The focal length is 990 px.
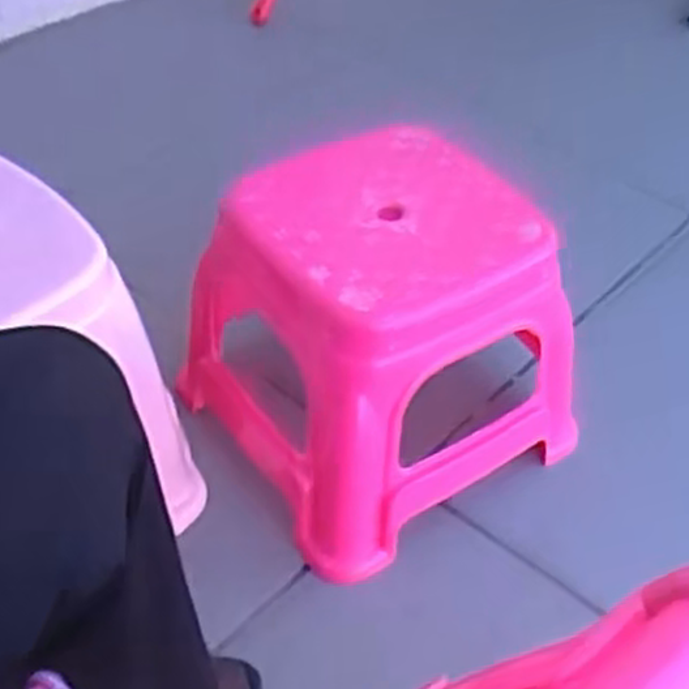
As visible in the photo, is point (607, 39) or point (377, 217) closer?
point (377, 217)

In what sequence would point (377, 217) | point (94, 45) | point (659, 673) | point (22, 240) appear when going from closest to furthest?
point (659, 673) → point (22, 240) → point (377, 217) → point (94, 45)

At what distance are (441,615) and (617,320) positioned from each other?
0.45m

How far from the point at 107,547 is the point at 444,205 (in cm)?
48.6

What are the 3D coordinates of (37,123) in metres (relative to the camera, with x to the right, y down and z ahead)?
(-0.432, -0.315, 1.465)

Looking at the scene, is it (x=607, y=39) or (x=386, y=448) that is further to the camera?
(x=607, y=39)

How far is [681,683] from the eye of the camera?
16.32 inches

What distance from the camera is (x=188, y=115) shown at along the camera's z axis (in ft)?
5.13

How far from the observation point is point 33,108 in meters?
1.46

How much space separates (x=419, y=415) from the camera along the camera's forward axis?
92.7cm

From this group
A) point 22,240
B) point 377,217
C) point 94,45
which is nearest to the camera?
point 22,240

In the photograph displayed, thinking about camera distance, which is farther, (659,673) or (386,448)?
(386,448)

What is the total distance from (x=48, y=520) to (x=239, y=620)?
0.47m

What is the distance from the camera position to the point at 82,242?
2.418 ft

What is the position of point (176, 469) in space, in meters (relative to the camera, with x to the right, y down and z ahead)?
(-0.143, 0.108, 0.885)

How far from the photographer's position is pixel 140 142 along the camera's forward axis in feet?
5.07

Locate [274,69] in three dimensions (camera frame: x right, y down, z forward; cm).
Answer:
(-10.7, -43.3, 157.3)

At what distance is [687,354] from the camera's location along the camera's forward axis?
1113 mm

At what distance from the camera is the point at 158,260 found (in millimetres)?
1630

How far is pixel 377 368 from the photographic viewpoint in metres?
0.76

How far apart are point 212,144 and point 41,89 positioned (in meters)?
0.27

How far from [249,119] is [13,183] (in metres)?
0.86

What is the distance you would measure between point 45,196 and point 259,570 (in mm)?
352
